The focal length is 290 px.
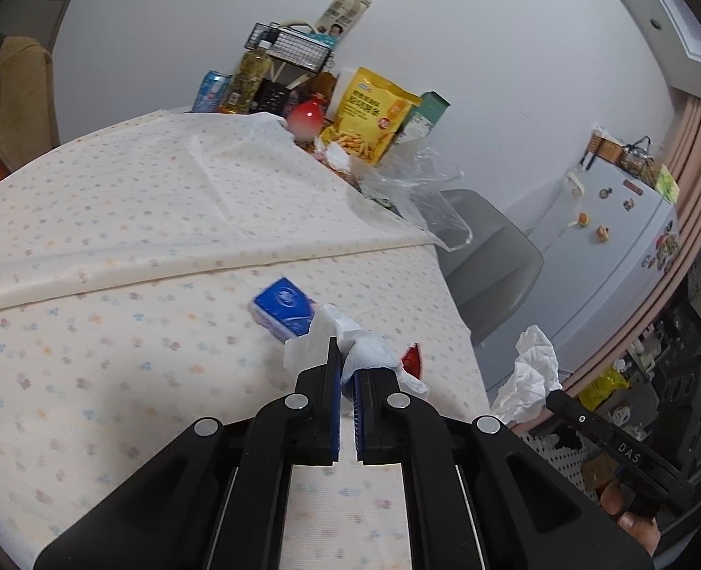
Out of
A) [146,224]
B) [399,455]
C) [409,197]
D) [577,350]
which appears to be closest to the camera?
[399,455]

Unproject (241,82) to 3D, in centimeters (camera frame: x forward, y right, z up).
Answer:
(60.9, -29.6, 54.8)

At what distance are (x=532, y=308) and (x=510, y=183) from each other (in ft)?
1.80

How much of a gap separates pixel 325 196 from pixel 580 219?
1097 mm

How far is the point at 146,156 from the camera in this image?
31.3cm

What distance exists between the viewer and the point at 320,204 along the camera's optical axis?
0.48m

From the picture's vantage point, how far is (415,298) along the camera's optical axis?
0.43m

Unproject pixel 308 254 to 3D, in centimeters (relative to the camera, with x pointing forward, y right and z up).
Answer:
(34.5, -5.0, 3.6)

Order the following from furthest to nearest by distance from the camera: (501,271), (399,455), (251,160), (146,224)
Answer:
(501,271), (251,160), (146,224), (399,455)

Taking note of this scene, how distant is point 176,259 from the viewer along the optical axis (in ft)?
0.70

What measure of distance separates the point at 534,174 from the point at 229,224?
1279 mm

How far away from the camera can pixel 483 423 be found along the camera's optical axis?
0.227ft

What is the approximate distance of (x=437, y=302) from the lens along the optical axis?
463 mm

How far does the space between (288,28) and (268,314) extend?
0.91m

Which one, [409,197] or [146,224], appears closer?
[146,224]

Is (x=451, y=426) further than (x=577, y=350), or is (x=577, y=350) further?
(x=577, y=350)

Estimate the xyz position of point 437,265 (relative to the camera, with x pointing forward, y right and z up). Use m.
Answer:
(0.589, 0.182, 0.041)

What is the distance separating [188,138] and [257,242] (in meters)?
0.28

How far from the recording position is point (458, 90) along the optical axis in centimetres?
84.4

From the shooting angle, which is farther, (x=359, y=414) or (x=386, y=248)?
(x=386, y=248)

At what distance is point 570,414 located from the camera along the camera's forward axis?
164 mm

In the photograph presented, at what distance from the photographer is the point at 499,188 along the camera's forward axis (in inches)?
42.90

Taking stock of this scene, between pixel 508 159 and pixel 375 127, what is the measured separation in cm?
66.0
